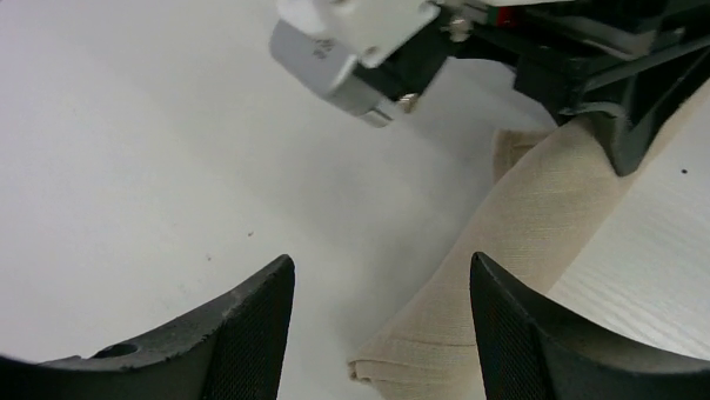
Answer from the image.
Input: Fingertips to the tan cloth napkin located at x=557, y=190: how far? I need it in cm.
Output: 9.9 cm
